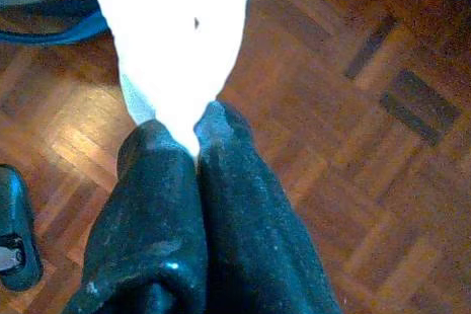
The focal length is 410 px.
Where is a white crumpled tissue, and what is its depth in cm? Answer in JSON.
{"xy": [178, 12], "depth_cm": 9.5}
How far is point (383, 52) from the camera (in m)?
0.619
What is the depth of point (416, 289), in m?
0.655
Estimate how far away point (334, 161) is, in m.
0.635
